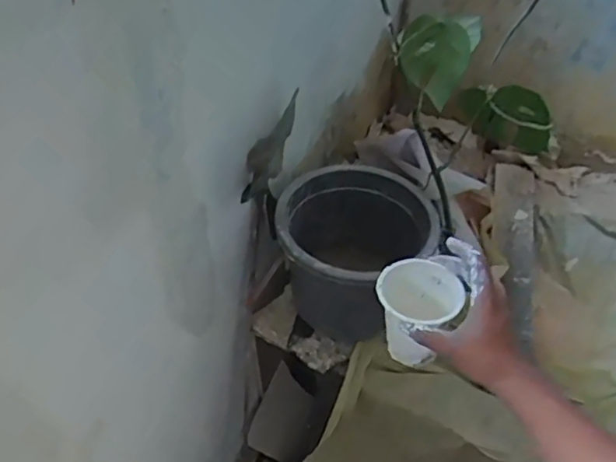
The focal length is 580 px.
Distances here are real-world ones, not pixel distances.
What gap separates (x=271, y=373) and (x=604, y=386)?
0.794 metres

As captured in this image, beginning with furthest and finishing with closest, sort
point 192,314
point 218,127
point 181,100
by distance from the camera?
point 192,314 → point 218,127 → point 181,100

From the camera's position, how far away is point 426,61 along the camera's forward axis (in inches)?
40.11

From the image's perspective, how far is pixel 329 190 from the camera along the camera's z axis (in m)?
1.161

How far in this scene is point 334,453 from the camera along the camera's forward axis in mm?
1288

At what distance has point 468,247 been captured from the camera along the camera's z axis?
58.9 cm

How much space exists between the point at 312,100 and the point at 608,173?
763 millimetres

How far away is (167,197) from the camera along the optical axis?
33.67 inches

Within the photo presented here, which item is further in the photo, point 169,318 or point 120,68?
point 169,318

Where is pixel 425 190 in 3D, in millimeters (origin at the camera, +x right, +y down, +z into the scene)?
(237, -82, 1167)

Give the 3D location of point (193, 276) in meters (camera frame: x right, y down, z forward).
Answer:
(-0.197, 0.078, 1.000)

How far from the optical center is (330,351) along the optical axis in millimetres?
1188

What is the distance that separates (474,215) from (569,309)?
31.6cm

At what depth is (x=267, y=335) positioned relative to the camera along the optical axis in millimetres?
1201

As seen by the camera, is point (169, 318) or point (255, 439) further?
point (255, 439)

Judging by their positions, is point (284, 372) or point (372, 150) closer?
point (372, 150)

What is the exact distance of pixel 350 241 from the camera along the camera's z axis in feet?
4.073

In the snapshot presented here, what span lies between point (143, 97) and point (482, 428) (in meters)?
0.844

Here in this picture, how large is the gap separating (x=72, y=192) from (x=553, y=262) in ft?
3.822

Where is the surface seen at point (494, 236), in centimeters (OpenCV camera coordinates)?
(45.0, 1.2, 140.4)

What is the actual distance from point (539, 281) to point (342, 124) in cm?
61.2

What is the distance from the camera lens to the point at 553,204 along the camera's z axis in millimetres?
1433

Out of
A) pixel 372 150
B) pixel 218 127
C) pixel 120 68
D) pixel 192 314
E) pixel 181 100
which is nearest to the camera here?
pixel 120 68
